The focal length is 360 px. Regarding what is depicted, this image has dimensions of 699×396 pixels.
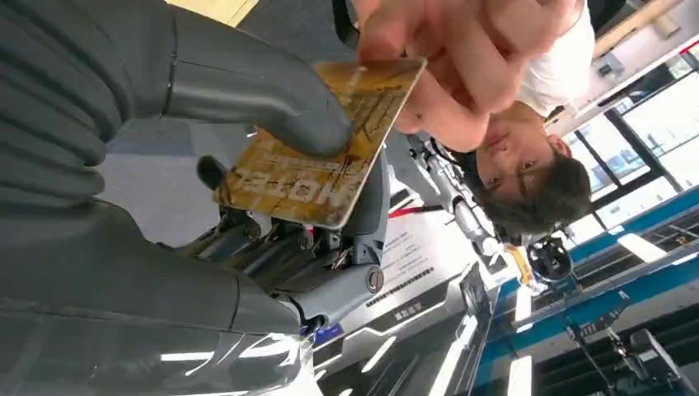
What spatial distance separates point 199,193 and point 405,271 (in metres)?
4.227

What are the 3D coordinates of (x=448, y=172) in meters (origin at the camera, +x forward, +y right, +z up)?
(1.766, 0.488, 0.142)

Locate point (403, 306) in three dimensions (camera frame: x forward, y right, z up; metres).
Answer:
(6.118, 0.914, -1.815)

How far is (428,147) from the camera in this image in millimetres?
1820

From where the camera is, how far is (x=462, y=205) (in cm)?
172.8

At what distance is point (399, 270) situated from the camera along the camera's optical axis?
609.5cm

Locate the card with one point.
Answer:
(309, 183)

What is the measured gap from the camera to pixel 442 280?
5828mm

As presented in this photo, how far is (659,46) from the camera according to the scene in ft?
7.033

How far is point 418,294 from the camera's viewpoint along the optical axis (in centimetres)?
599.8

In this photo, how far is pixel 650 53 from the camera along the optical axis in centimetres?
215.6

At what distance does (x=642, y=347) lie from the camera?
1491mm
